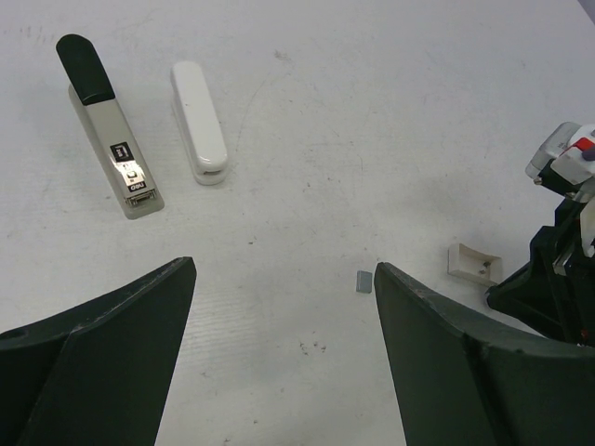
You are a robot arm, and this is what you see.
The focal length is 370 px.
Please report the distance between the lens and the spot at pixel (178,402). 0.259 meters
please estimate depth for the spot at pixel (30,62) 0.338 meters
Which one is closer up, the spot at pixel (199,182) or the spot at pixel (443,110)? The spot at pixel (199,182)
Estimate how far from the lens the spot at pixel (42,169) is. 0.300 meters
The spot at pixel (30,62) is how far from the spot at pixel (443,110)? 0.451 meters
